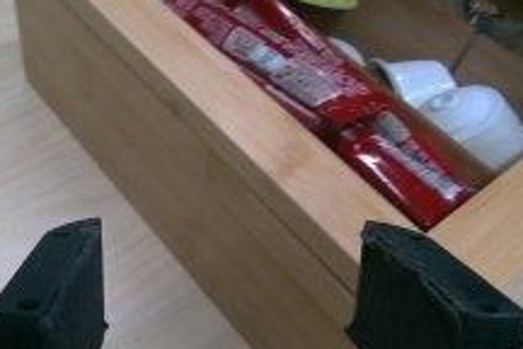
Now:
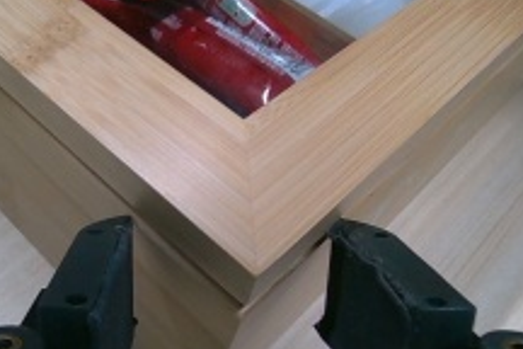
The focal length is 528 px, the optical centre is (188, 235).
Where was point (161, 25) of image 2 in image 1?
[340, 136]
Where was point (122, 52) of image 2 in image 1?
[337, 168]
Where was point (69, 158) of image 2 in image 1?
[284, 234]
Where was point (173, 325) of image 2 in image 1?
out of view
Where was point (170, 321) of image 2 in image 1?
out of view
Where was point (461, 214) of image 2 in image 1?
out of view
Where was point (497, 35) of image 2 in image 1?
out of view
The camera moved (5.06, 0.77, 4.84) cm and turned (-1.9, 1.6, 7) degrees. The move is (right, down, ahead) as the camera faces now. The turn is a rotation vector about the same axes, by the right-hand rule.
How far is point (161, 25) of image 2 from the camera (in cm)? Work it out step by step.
Match in image 1: (340, 136)
Lens distortion: small
With the camera's turn undone = (340, 136) rotated by (1.9, -1.6, -7) degrees = (311, 102)
Disparity in x = 311 - 161 = 150 px
Pixels from centre = 311 - 188 = 123 px
Depth = (focal length * move right - pixels from centre * move ahead) / disparity = (528 * 5.06 - 123 * 4.84) / 150 = (2671.68 - 595.32) / 150 = 2076.36 / 150 = 13.8 cm
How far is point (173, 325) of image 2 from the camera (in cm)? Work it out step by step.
Match in image 1: out of view, so can't triangulate
Depth: about 11.2 cm
